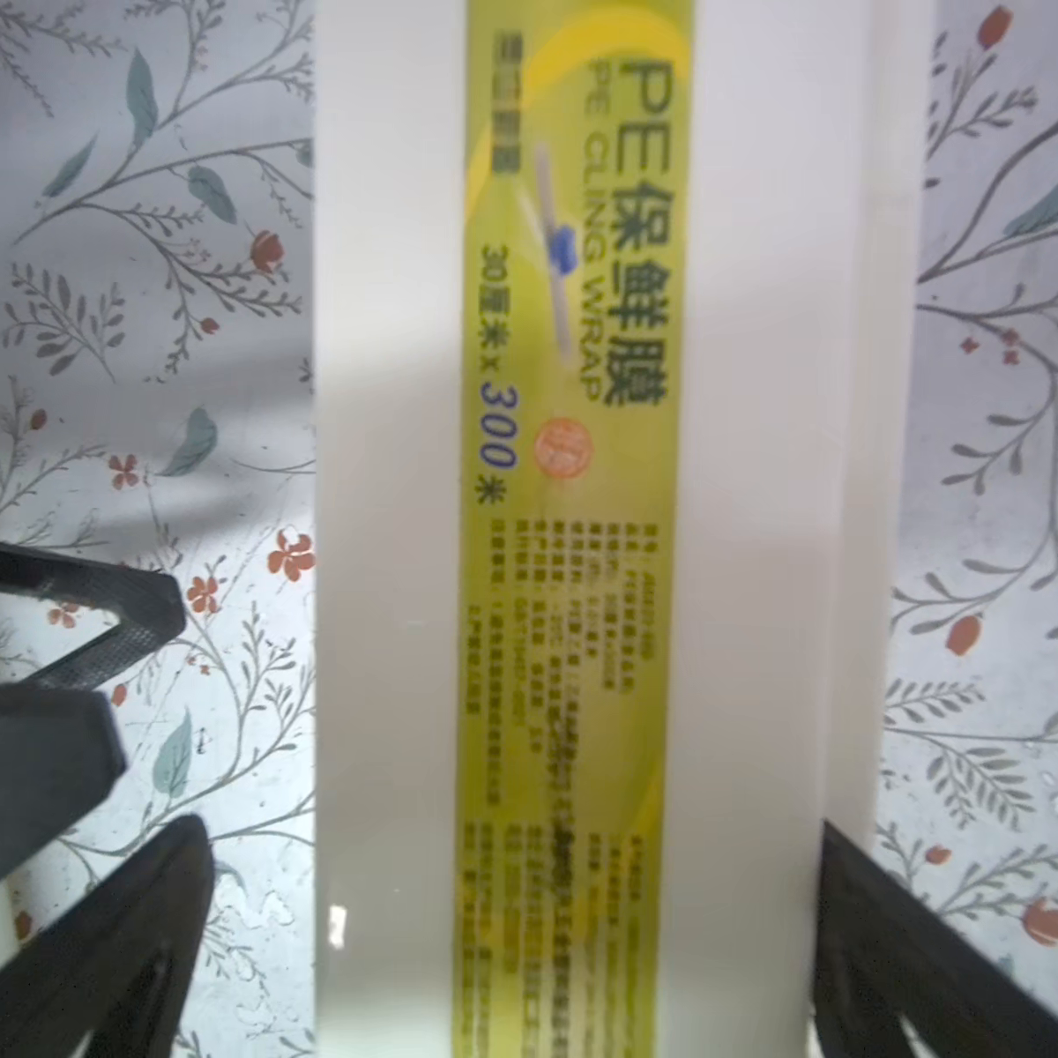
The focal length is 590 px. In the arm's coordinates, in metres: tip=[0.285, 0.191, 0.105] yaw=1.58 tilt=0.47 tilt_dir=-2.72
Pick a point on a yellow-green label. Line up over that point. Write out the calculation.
Yellow-green label: at (579, 71)
Spot straight below the gripper: (502, 856)
Gap right in the picture ≈ 0.012 m
Gap up in the picture ≈ 0.106 m
Picture right, in the arm's axes = (cos(yaw), sin(yaw)) = (cos(1.58), sin(1.58)) = (-0.009, 1.000)
Picture up, in the arm's axes = (-sin(yaw), cos(yaw)) = (-1.000, -0.009)
Move = gap right × picture right + gap up × picture up = 0.012 × (-0.009, 1.000) + 0.106 × (-1.000, -0.009) = (-0.106, 0.011) m
Goal = tip + move = (0.285, 0.191) + (-0.106, 0.011) = (0.179, 0.202) m
Distance to move = √((-0.106)² + 0.011²) = 0.107 m
Lined up to begin with (within 0.02 m)? 0.107 ≥ 0.02, so no
